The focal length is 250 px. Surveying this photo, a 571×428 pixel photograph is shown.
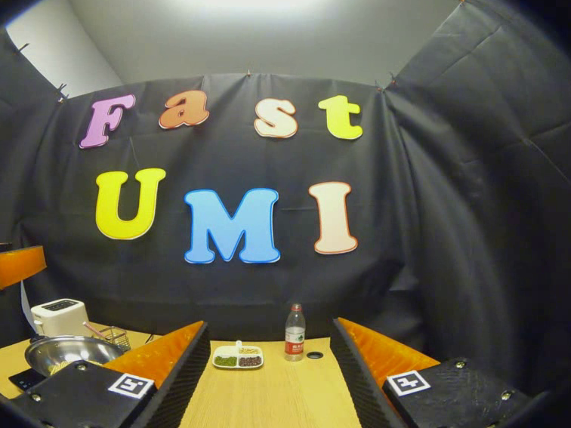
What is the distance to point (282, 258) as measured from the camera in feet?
2.826

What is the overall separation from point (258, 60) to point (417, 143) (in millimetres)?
2123

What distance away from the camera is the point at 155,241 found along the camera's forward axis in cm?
81.2

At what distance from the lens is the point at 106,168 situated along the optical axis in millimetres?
809

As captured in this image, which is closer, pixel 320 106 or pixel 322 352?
pixel 322 352

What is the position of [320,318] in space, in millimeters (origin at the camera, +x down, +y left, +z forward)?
(437, -137, 823)

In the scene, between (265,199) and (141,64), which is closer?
(265,199)

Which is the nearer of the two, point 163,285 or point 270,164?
point 163,285

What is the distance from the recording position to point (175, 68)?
2.025 meters

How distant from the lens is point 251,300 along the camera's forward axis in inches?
32.19

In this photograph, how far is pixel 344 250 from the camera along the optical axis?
2.880ft

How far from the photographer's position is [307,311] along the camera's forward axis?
0.826m

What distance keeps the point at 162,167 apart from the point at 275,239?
0.552 metres

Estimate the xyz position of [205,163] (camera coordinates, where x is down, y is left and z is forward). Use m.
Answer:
(-0.228, 0.309, 0.899)

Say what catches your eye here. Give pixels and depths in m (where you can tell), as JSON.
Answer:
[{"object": "divided dish", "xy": [238, 357], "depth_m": 0.631}, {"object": "white toaster", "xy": [58, 316]}, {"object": "pot", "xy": [70, 352]}, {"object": "wire basket", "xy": [113, 338]}, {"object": "cooktop", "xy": [26, 379]}, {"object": "bottle", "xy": [293, 333], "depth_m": 0.654}]

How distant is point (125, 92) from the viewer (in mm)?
900

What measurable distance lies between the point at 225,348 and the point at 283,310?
263 mm

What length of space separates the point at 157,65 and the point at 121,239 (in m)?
2.367
